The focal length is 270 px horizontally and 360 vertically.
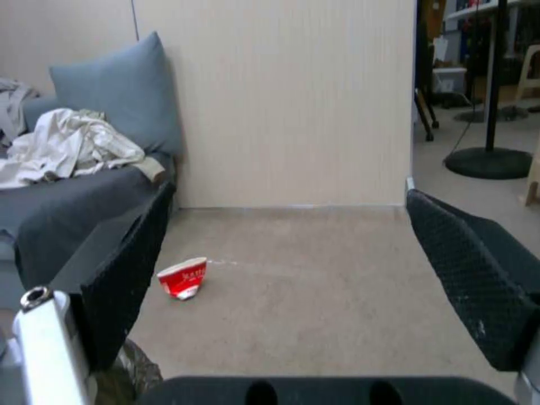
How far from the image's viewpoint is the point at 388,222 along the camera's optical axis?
3.767 feet

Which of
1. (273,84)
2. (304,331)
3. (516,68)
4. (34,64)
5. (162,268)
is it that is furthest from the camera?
(516,68)

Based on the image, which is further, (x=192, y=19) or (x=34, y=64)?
(x=34, y=64)

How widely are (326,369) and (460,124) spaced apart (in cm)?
247.9

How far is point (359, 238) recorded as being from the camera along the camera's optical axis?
42.41 inches

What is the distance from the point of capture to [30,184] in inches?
43.32

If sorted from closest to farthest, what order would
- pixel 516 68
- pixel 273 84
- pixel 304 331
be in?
pixel 304 331, pixel 273 84, pixel 516 68

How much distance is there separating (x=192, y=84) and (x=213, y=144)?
0.782ft

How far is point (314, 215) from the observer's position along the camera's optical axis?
4.215 ft

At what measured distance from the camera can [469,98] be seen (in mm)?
3069

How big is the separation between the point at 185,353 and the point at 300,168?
0.820 metres

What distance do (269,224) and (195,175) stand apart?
0.489 meters

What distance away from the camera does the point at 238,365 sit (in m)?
0.667

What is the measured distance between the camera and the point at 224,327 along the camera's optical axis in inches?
30.67

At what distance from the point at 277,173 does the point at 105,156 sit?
0.779 meters

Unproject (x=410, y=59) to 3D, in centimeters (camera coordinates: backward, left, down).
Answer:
(-110.3, -56.3, -42.9)

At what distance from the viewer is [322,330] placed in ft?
2.364

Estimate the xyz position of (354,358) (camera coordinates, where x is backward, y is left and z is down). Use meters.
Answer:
(-0.640, -0.193, 0.276)

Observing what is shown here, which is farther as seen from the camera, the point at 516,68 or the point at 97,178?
the point at 516,68

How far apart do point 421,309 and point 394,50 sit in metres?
0.773

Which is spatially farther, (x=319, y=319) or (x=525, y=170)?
(x=525, y=170)

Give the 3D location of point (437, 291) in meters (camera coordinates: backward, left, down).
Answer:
(-0.781, -0.475, 0.195)

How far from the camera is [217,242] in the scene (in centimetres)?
120.1
